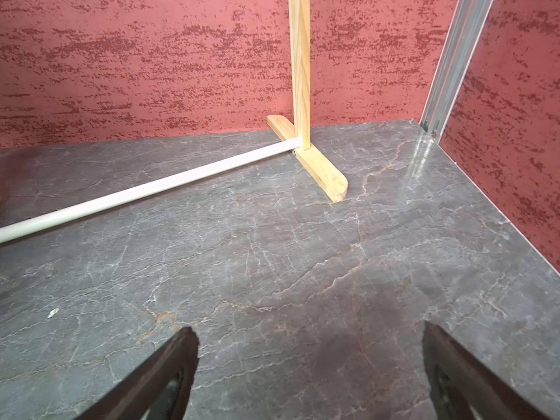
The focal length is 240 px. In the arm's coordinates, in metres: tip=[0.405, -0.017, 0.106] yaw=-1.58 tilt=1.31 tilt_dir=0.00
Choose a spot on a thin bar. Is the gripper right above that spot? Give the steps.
Thin bar: pixel (70, 213)
Going straight down, the gripper lands at: (311, 400)
Error right in the image ≈ -0.256 m
Error up in the image ≈ 0.143 m
Image right, in the arm's axes = (cos(yaw), sin(yaw)) = (cos(-1.58), sin(-1.58)) = (-0.009, -1.000)
Image up, in the arm's axes = (-sin(yaw), cos(yaw)) = (1.000, -0.009)
Move = error right · image right + error up · image up = -0.256 · (-0.009, -1.000) + 0.143 · (1.000, -0.009) = (0.145, 0.255) m
Goal = tip + move = (0.405, -0.017) + (0.145, 0.255) = (0.550, 0.238) m
Distance to move = √(0.145² + 0.255²) = 0.293 m
Lined up (within 0.02 m)? 0.293 ≥ 0.02, so no
